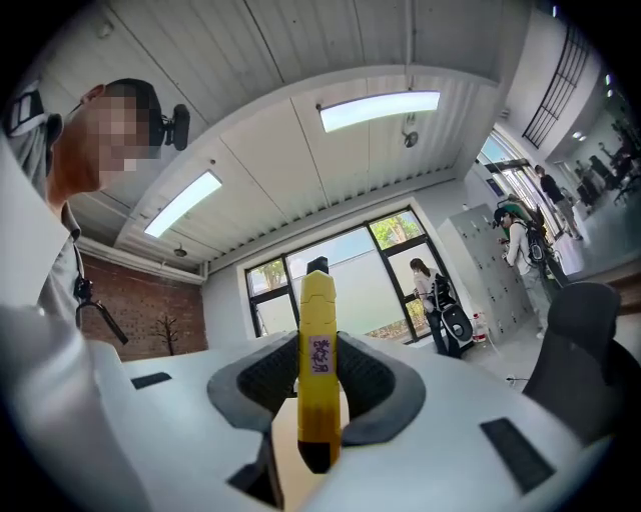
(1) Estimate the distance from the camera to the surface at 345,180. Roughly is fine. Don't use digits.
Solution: Seven feet
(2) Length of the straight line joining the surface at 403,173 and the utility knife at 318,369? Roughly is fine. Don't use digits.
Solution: Ten feet
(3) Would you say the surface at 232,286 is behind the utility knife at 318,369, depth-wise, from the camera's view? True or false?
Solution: True
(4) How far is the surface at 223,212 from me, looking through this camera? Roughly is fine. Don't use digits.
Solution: Six feet
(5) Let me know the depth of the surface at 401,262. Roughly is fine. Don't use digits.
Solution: Eight feet
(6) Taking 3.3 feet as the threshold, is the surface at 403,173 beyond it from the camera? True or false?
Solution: True
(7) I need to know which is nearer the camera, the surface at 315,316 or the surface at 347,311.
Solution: The surface at 315,316
